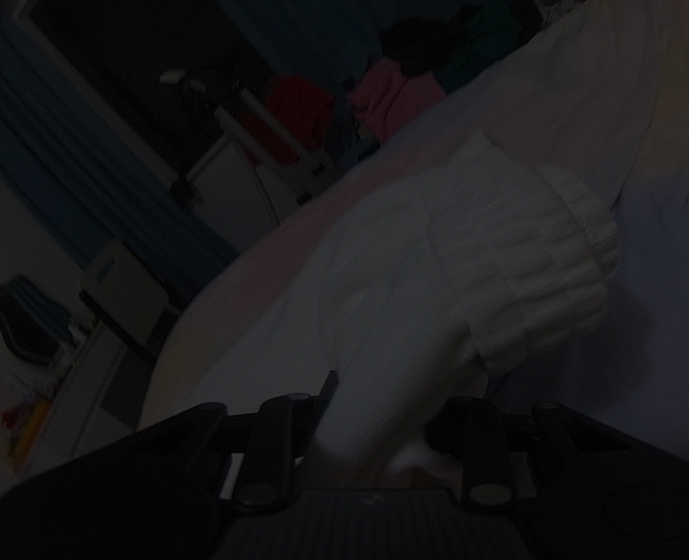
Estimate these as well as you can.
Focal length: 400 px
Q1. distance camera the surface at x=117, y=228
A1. 1.93m, roughly.

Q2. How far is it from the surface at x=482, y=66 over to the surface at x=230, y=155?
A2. That's roughly 1.25m.

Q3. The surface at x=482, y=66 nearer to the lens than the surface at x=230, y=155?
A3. Yes.

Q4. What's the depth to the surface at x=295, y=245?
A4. 0.60m, roughly.

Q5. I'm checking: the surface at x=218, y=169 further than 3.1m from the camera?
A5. No.

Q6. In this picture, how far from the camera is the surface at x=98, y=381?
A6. Its depth is about 1.38m.

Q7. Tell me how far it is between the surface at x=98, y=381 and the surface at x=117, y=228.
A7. I'd say 0.91m.

